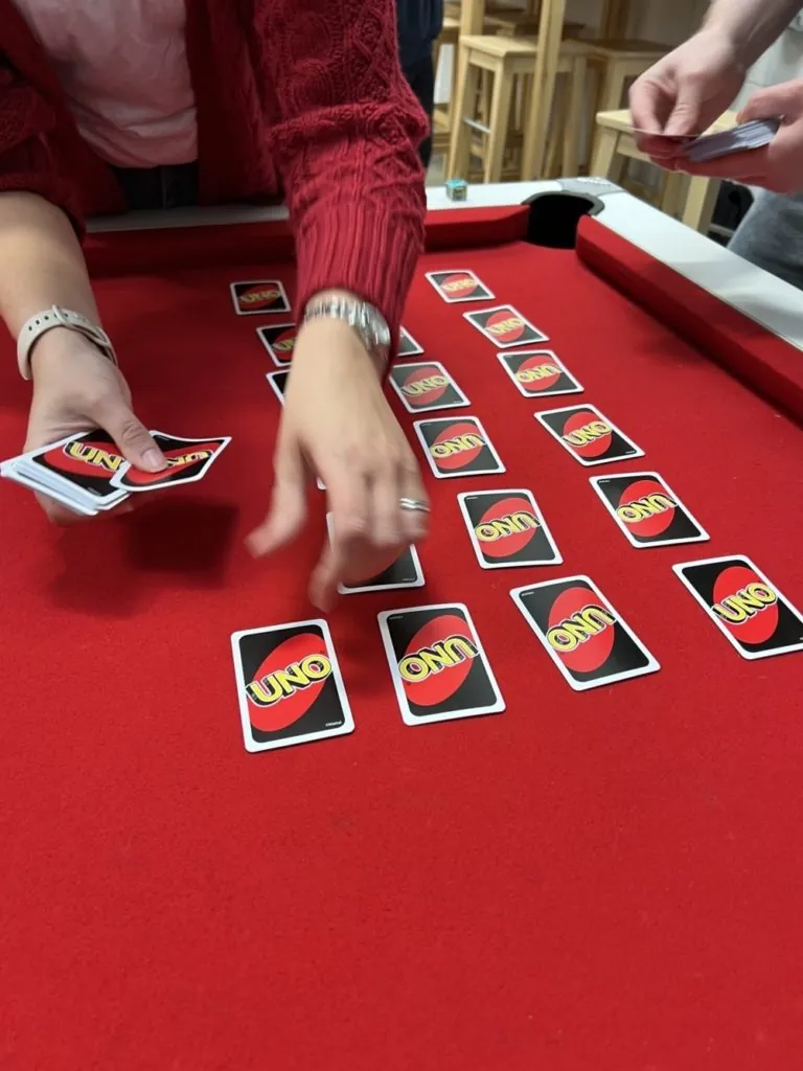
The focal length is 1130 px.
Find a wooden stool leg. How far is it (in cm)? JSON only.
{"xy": [458, 115], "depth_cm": 313.6}
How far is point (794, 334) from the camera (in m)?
1.03
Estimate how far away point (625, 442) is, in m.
0.95
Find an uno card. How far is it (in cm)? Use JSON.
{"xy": [582, 633], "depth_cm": 76.4}
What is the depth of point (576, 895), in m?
0.62
